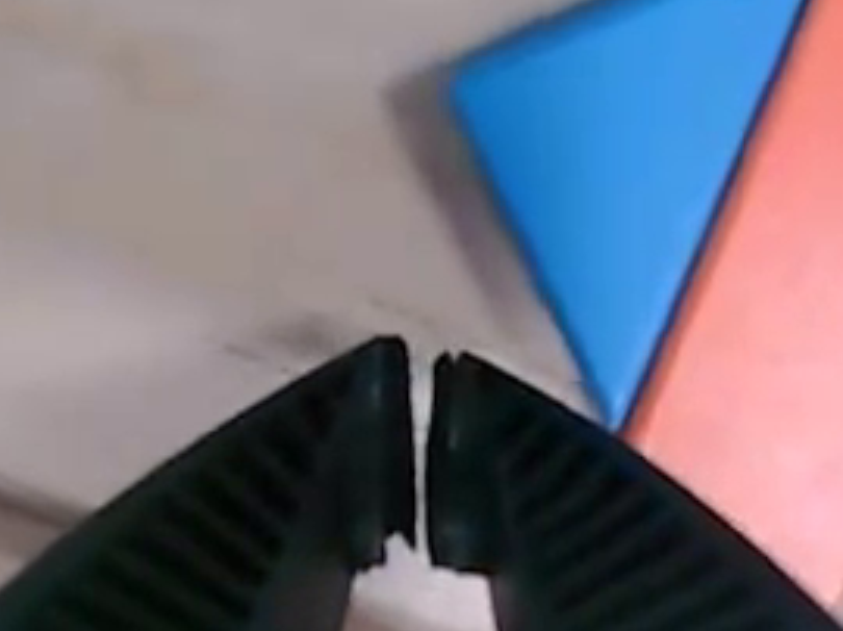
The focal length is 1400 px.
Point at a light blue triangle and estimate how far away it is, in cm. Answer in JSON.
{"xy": [607, 117], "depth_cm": 11.3}
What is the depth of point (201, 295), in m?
0.125
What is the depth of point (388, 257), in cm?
12.4
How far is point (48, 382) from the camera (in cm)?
12.8
